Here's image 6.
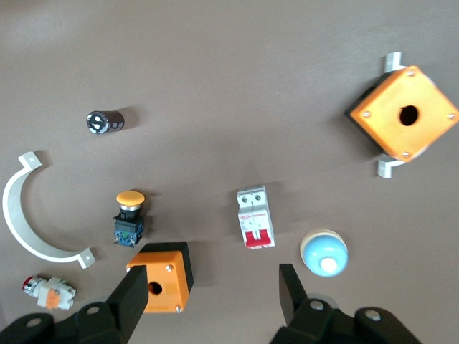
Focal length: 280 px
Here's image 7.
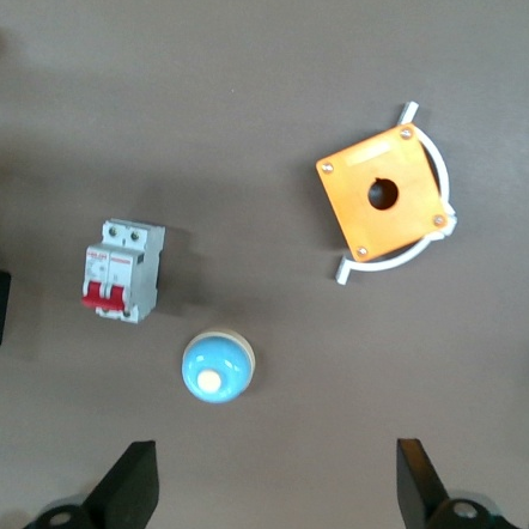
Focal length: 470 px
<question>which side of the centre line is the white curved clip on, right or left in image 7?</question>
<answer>Right.</answer>
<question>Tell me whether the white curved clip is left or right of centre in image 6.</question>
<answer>Left.</answer>
